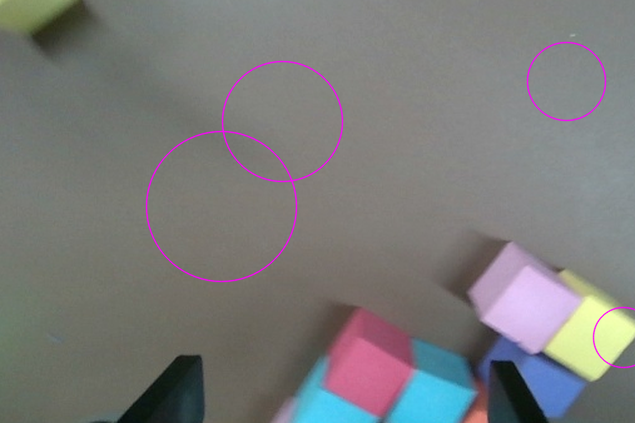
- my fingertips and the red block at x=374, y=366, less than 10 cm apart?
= no
